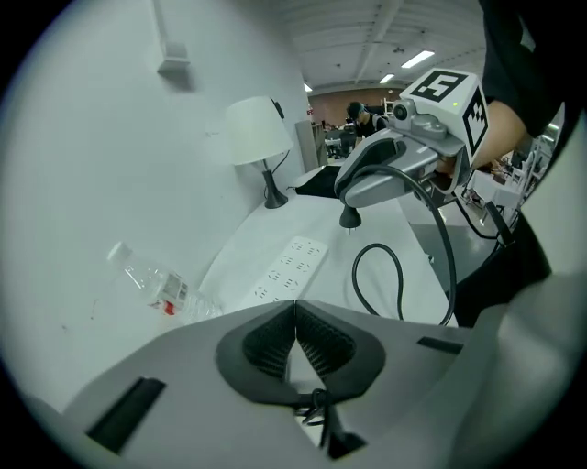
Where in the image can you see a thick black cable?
(354, 275)

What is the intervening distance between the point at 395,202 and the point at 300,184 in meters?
0.404

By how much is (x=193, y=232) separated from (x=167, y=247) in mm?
81

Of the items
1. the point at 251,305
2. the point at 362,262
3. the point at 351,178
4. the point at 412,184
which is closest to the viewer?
the point at 412,184

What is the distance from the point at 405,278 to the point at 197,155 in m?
0.575

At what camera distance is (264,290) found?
0.248 m

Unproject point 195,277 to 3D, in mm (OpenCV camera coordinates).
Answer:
(-263, 112, 320)

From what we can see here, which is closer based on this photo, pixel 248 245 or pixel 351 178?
pixel 351 178

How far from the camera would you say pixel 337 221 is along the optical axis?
38.6 centimetres

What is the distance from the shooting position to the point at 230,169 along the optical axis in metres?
0.421

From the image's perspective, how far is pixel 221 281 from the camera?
0.316m

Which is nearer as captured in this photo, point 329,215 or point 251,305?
point 251,305

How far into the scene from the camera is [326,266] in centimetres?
29.0

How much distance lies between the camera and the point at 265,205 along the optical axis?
535 millimetres

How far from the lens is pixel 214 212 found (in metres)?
0.377

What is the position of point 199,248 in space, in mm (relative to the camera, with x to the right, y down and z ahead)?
(-256, 35, 334)

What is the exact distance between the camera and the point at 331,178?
1.977 ft

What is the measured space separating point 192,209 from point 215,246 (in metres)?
0.130
